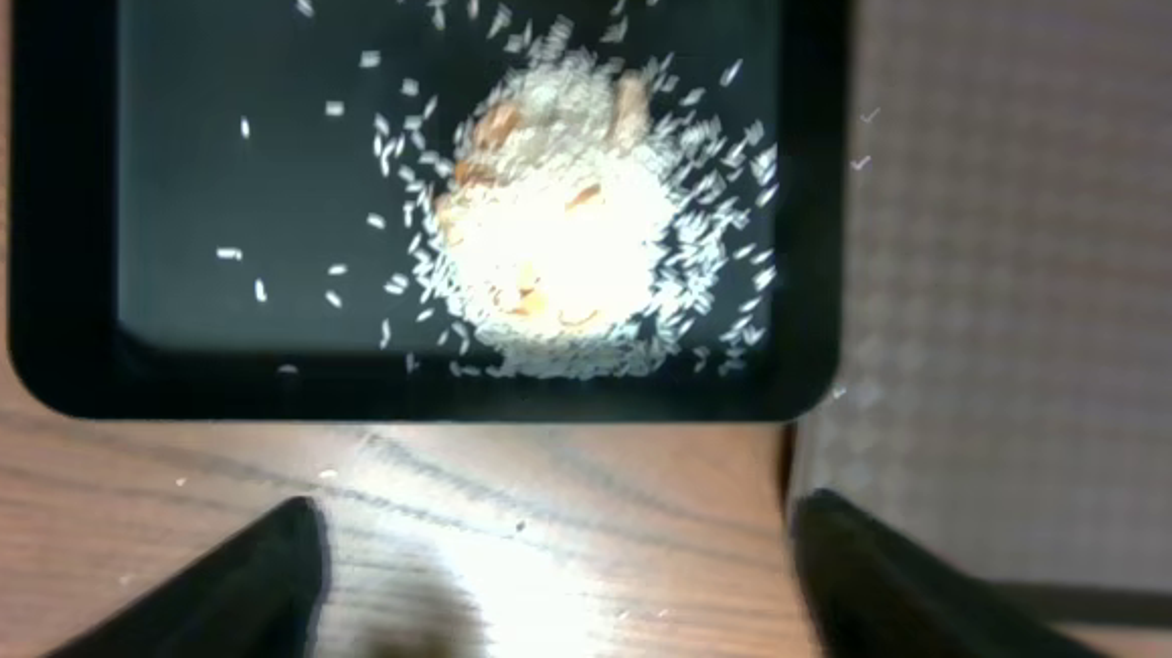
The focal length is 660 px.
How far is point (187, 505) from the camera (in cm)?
24.7
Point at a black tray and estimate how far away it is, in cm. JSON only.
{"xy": [65, 173], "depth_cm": 21.6}
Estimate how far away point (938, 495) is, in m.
0.28
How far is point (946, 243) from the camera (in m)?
0.27
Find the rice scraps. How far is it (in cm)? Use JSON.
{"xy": [559, 233], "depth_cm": 24.0}
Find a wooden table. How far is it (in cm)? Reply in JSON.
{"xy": [23, 519], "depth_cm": 24.1}
